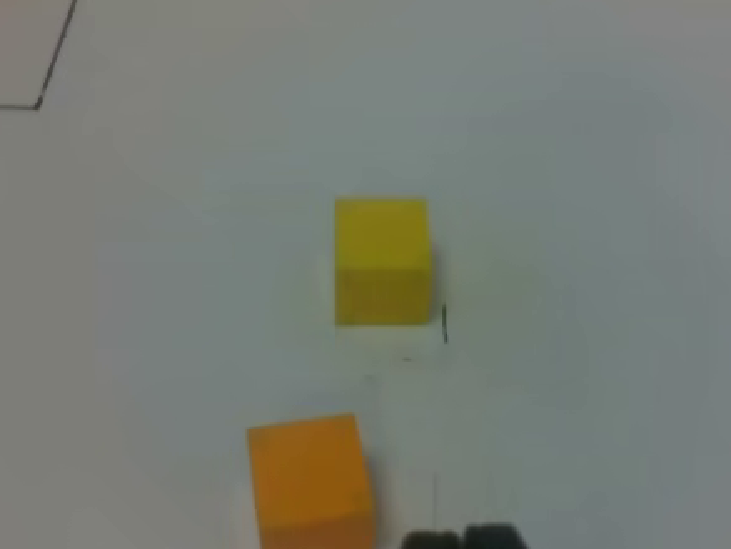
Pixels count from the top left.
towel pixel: Can't see any towel.
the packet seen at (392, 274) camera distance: Packet not visible.
